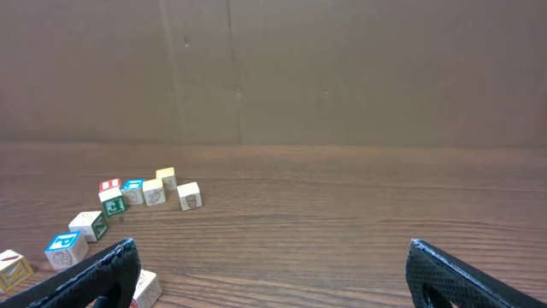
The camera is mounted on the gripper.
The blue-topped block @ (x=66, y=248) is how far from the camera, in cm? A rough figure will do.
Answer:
33 centimetres
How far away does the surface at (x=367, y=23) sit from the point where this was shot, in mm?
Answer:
511 millimetres
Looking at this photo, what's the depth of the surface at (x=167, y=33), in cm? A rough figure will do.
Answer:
58 centimetres
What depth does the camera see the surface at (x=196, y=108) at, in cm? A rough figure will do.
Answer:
64 centimetres
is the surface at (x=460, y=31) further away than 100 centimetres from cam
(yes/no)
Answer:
no
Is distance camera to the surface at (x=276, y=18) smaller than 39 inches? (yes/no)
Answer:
yes
